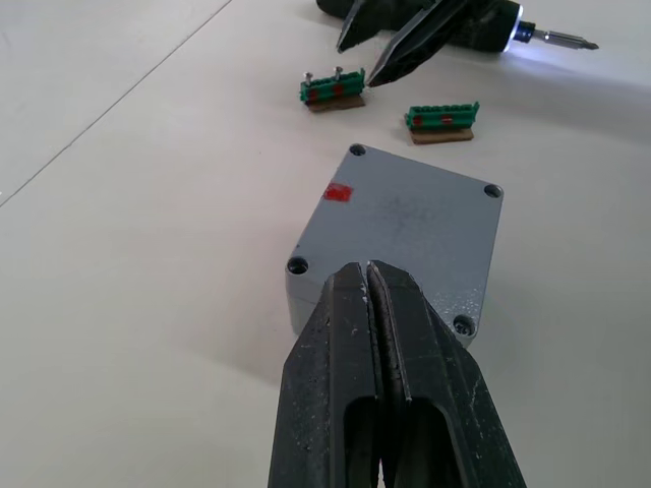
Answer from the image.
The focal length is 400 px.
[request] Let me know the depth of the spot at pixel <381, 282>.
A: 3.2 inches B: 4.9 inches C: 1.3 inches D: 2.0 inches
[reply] A: 3.2 inches
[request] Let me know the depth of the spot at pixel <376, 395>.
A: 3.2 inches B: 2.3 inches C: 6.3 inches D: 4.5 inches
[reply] B: 2.3 inches
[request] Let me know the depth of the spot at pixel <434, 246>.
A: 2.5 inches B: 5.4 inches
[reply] B: 5.4 inches
